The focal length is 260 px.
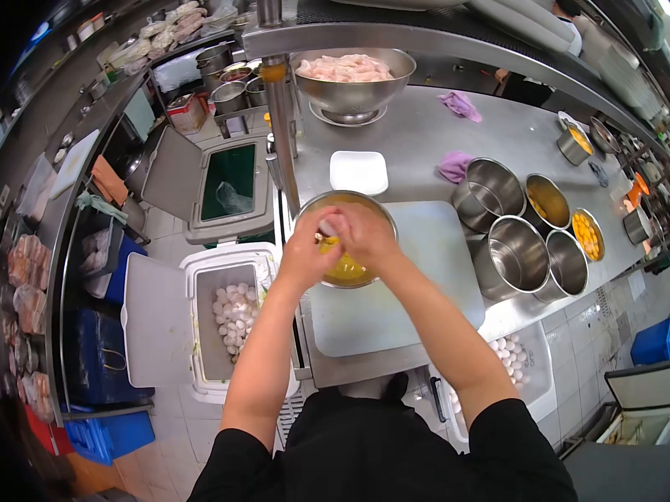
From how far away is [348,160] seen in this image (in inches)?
25.83

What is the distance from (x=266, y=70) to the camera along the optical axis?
227 millimetres

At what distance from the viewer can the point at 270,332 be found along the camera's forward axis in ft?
1.16

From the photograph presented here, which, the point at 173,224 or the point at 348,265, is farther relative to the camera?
the point at 173,224

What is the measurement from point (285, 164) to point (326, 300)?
279 millimetres

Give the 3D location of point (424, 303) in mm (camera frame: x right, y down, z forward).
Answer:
(129, 78, 353)

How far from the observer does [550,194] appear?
2.108 ft

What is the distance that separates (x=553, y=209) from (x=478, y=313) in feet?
1.71

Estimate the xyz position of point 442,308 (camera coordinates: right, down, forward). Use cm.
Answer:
(15.5, 8.4, 34.5)

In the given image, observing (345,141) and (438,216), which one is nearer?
(438,216)

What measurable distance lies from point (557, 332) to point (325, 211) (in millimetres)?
2187

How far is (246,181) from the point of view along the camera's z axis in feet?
3.99

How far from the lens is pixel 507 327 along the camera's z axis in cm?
54.3

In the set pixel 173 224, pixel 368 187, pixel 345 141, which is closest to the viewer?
pixel 368 187

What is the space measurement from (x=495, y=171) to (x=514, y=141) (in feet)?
1.41

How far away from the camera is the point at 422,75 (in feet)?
5.54

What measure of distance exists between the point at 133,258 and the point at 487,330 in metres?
1.01

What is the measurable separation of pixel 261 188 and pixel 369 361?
69.7cm

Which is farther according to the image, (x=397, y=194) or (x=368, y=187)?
(x=397, y=194)

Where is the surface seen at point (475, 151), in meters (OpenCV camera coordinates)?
(0.503, -0.371, 0.788)

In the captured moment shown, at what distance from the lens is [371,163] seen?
2.160ft

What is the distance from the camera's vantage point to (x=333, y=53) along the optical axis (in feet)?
2.36

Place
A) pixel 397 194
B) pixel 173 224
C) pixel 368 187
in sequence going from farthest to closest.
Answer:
pixel 173 224 → pixel 397 194 → pixel 368 187
